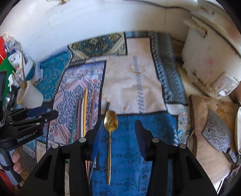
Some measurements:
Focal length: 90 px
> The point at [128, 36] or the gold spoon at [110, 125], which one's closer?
gold spoon at [110, 125]
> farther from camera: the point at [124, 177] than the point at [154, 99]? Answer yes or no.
no
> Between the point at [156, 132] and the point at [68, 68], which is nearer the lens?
point at [156, 132]
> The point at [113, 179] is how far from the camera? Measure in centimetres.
15.0
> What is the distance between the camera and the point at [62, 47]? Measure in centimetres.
32.2
